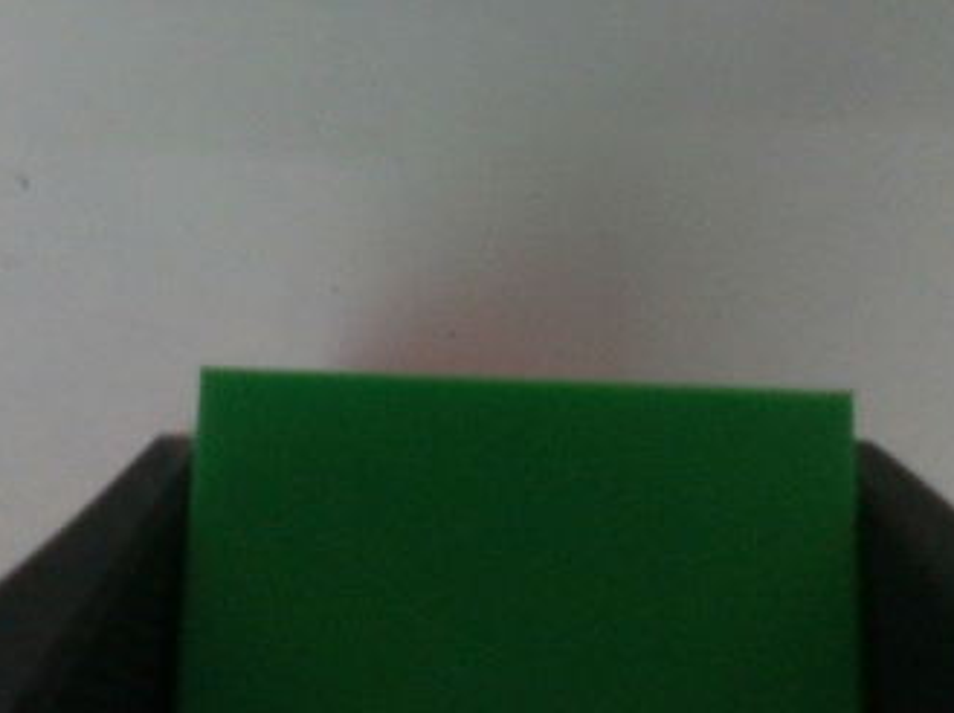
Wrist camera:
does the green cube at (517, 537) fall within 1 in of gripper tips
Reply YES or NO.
YES
